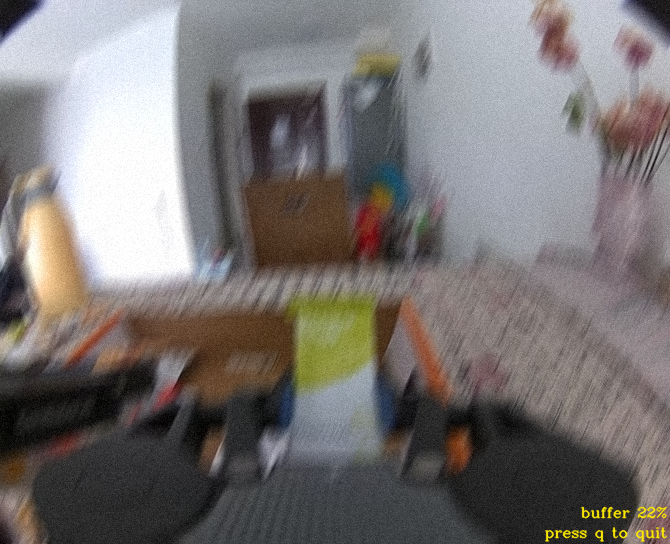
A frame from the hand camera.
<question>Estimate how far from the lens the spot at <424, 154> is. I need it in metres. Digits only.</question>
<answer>2.06</answer>
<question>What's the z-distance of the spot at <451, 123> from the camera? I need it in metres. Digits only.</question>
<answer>1.47</answer>
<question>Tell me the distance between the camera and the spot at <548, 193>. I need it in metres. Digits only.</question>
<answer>0.77</answer>
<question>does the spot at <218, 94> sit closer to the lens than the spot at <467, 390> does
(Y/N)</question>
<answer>N</answer>
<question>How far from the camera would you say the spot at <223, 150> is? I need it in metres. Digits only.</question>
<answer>3.42</answer>
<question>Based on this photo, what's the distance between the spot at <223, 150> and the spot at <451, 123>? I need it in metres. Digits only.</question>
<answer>2.98</answer>
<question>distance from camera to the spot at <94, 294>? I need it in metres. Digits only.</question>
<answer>0.56</answer>
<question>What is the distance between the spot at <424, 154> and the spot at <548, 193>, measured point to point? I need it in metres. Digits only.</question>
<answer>1.48</answer>
